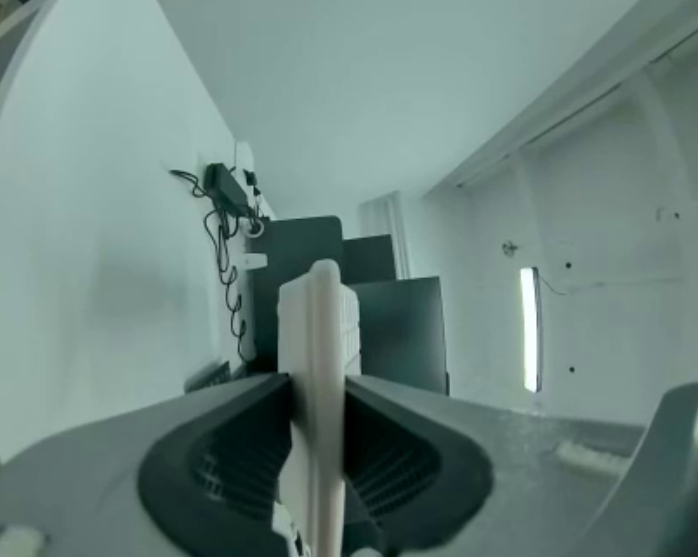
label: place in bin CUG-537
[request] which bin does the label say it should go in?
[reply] the label says it should go in bin CUG-537.
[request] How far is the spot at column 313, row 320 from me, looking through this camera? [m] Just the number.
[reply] 0.10
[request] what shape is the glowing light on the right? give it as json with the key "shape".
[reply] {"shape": "long thin rectangle"}
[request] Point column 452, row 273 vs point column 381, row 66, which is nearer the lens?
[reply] point column 381, row 66
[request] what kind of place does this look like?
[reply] it looks like an indoor room with plain pale walls, seen at an odd angle.
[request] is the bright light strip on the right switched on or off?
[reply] switched on
